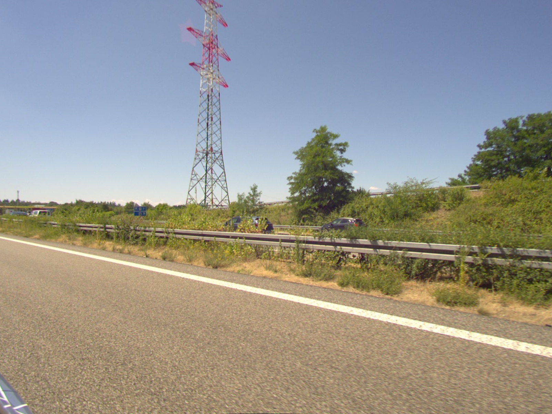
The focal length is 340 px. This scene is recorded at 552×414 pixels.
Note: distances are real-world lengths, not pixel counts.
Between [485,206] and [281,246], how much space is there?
92.3 ft

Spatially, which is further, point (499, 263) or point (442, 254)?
point (442, 254)

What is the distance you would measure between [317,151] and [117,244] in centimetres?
2863

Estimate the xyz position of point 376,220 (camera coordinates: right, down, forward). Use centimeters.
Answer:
(1009, 136, 3492)

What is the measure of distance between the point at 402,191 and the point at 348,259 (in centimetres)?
3142

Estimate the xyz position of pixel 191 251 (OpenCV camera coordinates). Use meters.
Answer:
(-2.53, 1.31, 10.32)

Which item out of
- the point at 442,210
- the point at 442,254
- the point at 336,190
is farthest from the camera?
the point at 336,190

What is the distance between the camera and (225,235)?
35.0ft

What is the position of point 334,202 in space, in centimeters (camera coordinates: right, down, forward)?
(660, -48, 3902)

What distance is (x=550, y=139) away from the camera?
134 ft

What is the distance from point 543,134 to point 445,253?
4135cm

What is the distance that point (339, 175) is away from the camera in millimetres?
39393

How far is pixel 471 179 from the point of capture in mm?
46798

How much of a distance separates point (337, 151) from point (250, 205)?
55.4 feet

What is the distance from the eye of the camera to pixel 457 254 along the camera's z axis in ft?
21.6

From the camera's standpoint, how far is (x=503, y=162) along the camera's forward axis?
39772 millimetres

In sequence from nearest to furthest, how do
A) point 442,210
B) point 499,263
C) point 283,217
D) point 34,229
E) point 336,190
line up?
point 499,263 → point 34,229 → point 442,210 → point 336,190 → point 283,217

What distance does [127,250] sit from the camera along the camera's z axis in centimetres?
1316

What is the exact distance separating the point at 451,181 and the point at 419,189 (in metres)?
16.4

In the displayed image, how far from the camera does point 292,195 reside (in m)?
41.5

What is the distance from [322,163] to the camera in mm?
39406

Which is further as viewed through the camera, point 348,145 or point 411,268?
point 348,145

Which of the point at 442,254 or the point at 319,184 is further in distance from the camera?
the point at 319,184
